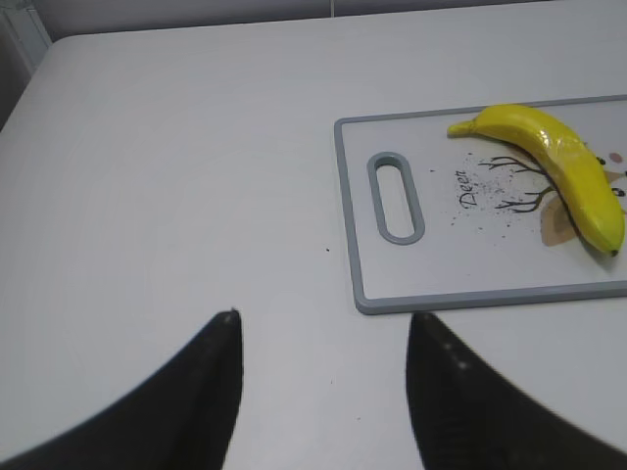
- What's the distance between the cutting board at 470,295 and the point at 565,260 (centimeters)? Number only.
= 8.6
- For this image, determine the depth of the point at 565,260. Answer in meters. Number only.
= 0.389
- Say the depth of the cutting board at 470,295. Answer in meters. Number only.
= 0.373
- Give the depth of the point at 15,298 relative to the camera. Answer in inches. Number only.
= 15.7
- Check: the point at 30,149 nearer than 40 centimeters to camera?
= No
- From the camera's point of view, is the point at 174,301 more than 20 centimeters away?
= Yes
